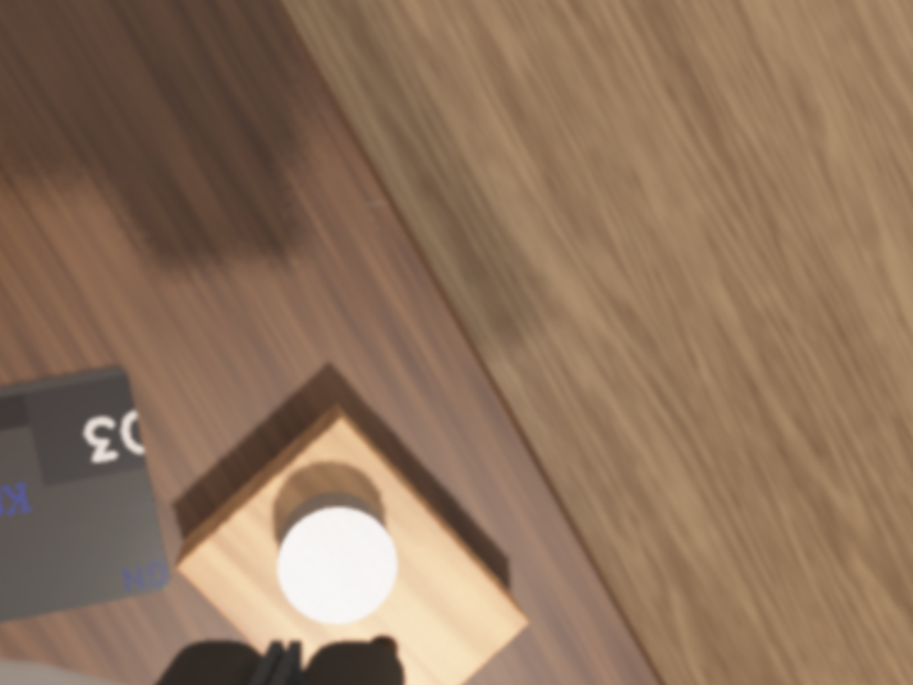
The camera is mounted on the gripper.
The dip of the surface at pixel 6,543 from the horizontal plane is 0 deg.
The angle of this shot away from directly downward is 9 deg.
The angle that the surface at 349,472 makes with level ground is 0 deg.
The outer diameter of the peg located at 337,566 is 2.4 centimetres.
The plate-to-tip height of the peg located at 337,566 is 1.7 centimetres.
